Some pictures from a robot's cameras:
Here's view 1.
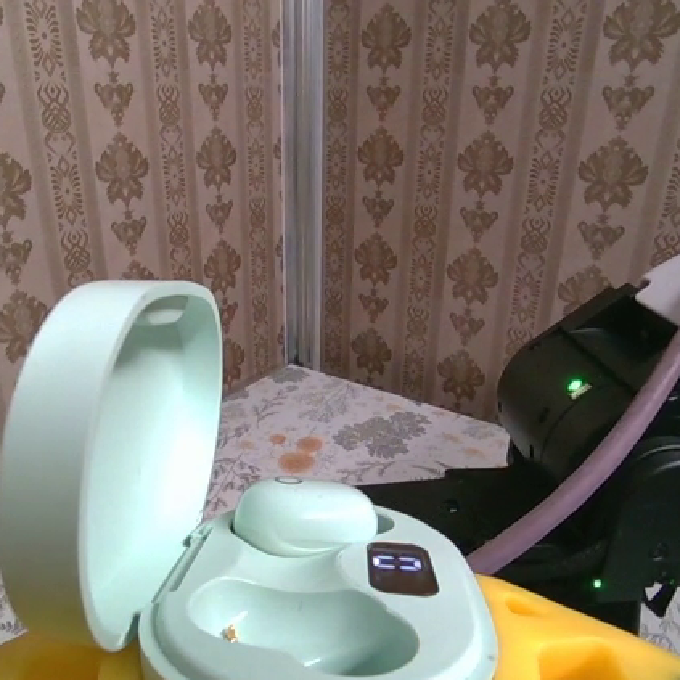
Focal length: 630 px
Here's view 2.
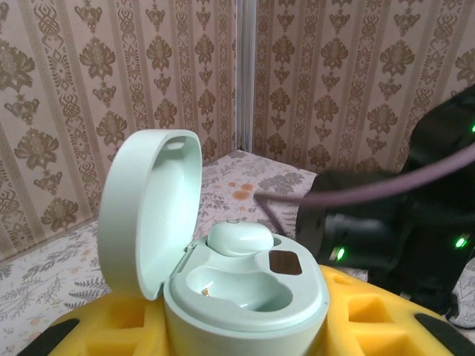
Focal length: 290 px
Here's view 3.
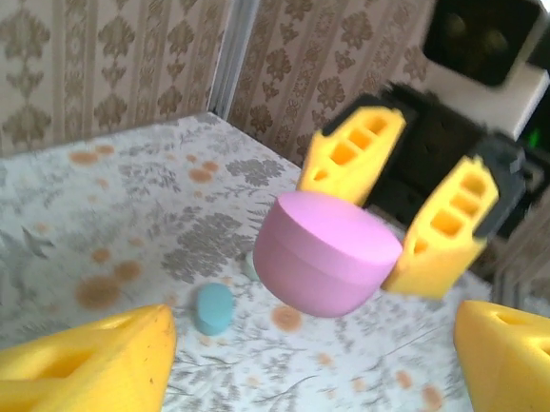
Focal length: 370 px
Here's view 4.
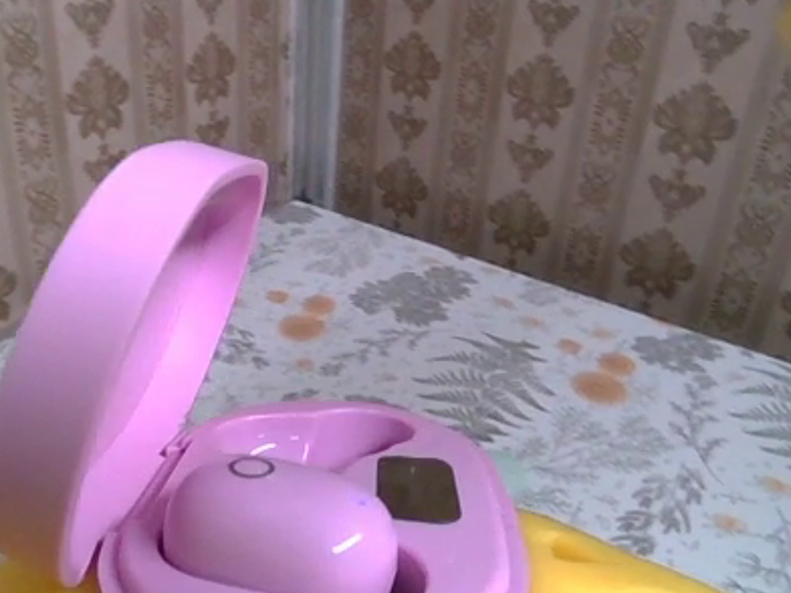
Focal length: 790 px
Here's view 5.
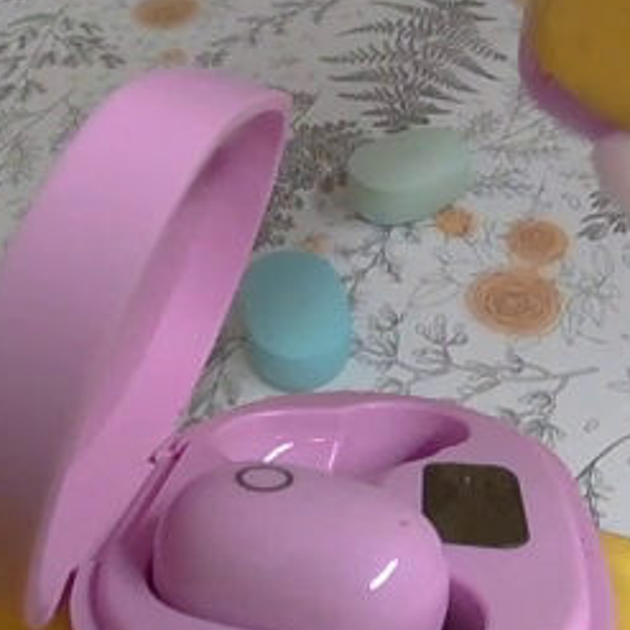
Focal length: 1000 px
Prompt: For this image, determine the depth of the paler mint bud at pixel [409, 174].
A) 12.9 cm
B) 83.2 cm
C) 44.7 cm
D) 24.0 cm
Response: C)

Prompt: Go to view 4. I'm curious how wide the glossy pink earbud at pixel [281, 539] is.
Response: 1.2 cm.

